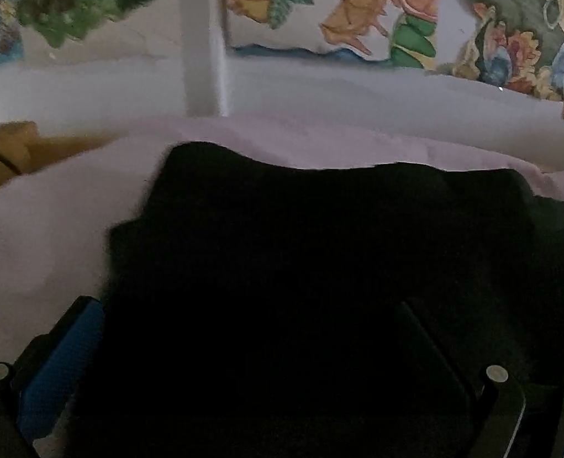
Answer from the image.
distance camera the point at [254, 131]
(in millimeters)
Depth: 343 millimeters.

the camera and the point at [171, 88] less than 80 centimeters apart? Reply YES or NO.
YES

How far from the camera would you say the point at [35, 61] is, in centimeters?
It's about 34.7 centimeters away.

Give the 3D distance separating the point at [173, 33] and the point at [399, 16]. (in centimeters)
It comes to 27.5 centimeters.

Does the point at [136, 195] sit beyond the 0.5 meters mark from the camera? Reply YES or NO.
NO

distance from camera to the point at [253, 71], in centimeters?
Depth: 37.9 centimeters.

